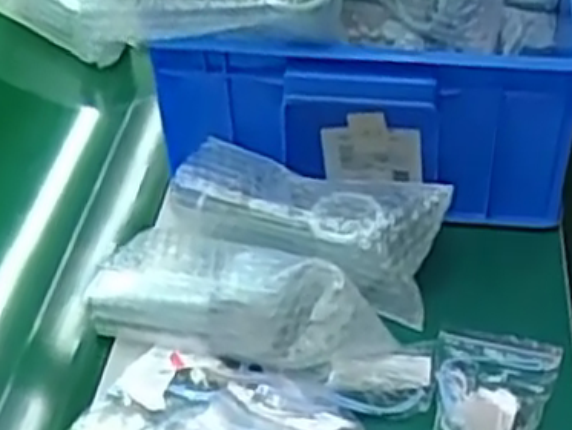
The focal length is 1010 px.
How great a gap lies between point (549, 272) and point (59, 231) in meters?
0.45

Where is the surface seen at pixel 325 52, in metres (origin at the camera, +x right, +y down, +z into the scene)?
(0.030, -0.119, 0.740)

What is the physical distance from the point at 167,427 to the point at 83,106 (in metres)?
0.52

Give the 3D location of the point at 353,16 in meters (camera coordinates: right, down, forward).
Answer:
(0.054, -0.158, 0.802)

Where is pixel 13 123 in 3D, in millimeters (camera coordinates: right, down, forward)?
(-327, -109, 1220)

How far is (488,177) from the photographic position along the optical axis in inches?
31.47

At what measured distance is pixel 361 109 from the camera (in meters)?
0.77

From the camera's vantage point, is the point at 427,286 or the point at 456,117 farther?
the point at 427,286

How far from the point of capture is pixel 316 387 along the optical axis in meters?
0.69

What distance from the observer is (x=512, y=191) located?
2.649 feet

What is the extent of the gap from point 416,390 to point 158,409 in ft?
0.58

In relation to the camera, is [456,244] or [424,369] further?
[456,244]

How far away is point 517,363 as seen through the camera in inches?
28.17

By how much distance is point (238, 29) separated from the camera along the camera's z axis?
0.74 meters

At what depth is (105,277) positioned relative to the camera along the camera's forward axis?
2.478 feet

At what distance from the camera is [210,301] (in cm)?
70.4

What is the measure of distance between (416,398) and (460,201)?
19.9 cm

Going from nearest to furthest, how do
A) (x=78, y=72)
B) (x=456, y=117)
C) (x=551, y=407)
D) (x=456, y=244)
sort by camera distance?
(x=551, y=407)
(x=456, y=117)
(x=456, y=244)
(x=78, y=72)

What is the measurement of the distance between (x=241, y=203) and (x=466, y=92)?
190mm

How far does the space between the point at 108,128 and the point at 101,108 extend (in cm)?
4.0

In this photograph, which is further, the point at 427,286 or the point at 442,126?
the point at 427,286

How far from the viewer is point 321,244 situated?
0.75 meters

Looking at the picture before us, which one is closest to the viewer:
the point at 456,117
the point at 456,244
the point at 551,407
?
the point at 551,407
